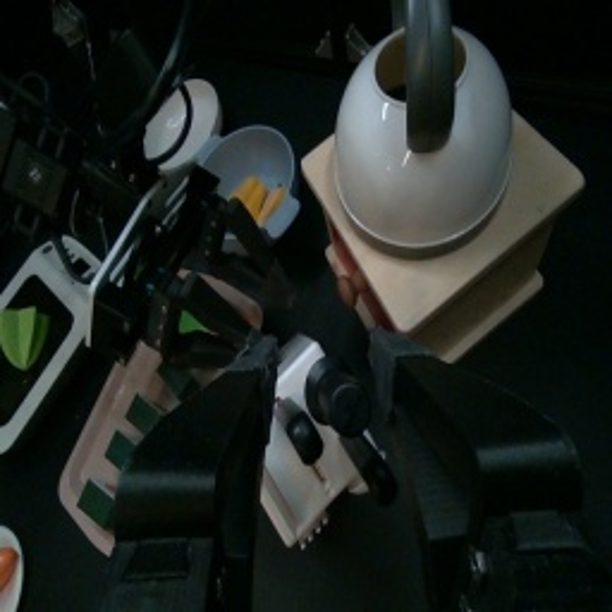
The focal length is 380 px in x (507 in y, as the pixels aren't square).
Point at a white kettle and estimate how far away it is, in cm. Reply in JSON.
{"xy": [424, 125], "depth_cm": 19.5}
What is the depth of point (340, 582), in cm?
29.3
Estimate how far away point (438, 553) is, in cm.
10.1
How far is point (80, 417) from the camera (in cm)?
41.6
